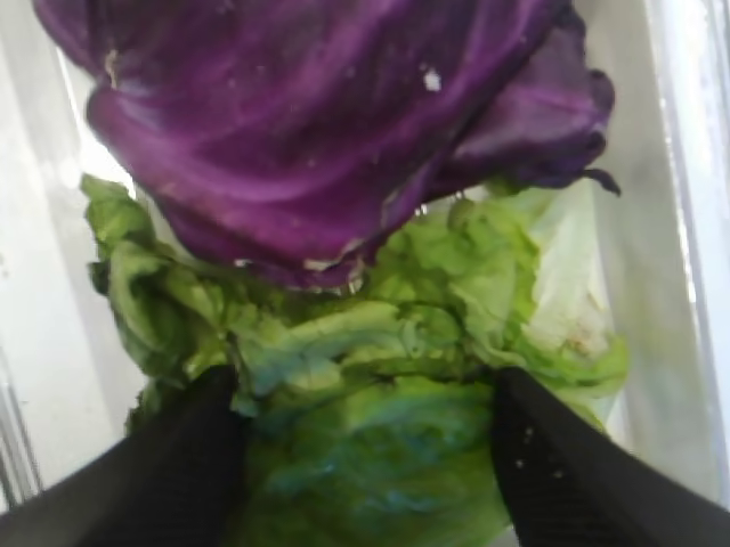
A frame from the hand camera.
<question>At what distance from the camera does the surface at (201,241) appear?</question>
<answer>around 10.6 cm</answer>
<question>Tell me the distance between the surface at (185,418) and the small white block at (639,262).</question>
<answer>not visible</answer>
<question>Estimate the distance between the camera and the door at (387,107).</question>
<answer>no door visible</answer>
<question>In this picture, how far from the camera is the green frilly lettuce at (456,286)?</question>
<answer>around 11.1 cm</answer>
